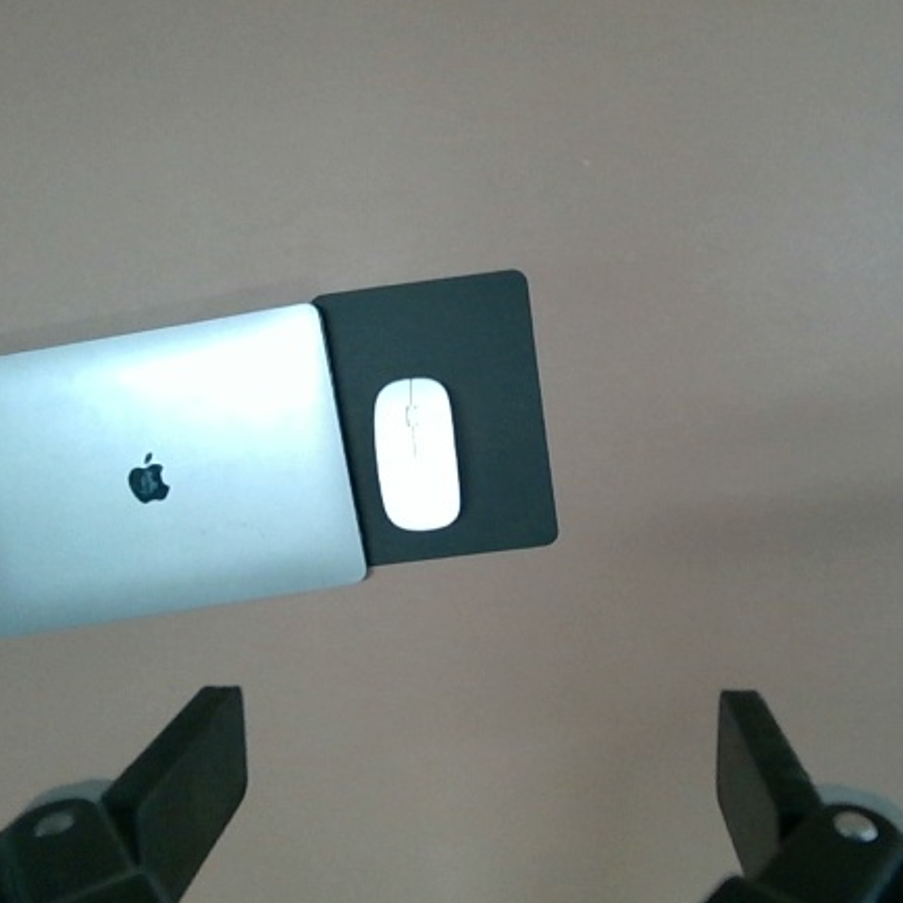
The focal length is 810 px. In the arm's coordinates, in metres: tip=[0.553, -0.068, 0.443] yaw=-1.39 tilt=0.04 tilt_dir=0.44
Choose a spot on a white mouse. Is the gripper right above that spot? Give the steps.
White mouse: pixel (417, 452)
Going straight down, the gripper lands at: (525, 482)
Offset right in the picture ≈ -0.079 m
Offset up in the picture ≈ 0.027 m
Picture right, in the arm's axes = (cos(yaw), sin(yaw)) = (cos(-1.39), sin(-1.39)) = (0.180, -0.984)
Picture up, in the arm's axes = (-sin(yaw), cos(yaw)) = (0.984, 0.180)
Move = offset right × picture right + offset up × picture up = -0.079 × (0.180, -0.984) + 0.027 × (0.984, 0.180) = (0.012, 0.083) m
New position = tip + move = (0.553, -0.068) + (0.012, 0.083) = (0.565, 0.015) m
Distance to move = √(0.012² + 0.083²) = 0.084 m
Lined up (within 0.02 m)? 0.084 ≥ 0.02, so no
